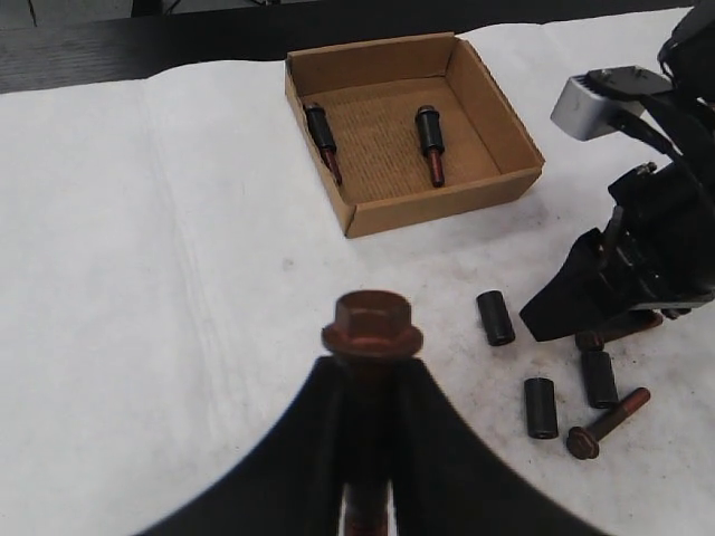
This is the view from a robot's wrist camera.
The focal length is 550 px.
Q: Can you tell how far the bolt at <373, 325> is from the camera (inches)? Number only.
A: 4.1
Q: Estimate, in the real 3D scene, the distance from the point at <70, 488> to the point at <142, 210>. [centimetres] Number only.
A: 17.5
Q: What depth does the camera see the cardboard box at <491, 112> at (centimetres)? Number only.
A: 45.4
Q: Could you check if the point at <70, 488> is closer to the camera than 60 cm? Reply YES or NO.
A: YES
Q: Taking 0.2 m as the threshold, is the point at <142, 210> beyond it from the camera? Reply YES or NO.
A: YES
